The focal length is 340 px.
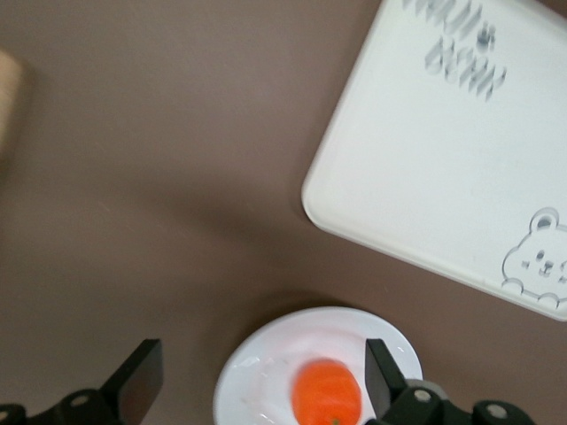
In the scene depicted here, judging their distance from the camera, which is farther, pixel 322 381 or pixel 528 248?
pixel 528 248

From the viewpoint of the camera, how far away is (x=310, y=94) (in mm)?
319

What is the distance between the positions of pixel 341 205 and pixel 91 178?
0.24 metres

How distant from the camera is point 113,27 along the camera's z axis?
0.934 ft

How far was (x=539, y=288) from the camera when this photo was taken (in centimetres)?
40.4

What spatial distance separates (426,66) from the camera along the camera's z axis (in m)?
0.33

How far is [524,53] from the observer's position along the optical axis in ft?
1.10

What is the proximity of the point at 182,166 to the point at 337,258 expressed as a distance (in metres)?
0.18

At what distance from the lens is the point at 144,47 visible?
29.2 cm

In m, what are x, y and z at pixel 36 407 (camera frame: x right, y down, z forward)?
(-0.260, 0.199, 0.355)

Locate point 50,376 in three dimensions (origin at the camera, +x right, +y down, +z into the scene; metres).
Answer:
(-0.243, 0.165, 0.350)

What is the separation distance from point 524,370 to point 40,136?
597mm

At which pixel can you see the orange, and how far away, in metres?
[327, 394], 0.344 metres

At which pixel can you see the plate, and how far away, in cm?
(257,377), 37.6 cm

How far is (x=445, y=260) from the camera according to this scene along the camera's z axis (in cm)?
37.7

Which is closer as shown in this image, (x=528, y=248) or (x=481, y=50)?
(x=481, y=50)

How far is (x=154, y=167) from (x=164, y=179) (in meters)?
0.01

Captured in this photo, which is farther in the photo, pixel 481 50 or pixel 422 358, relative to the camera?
pixel 422 358

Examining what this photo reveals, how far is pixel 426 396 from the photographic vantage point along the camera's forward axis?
0.10 meters
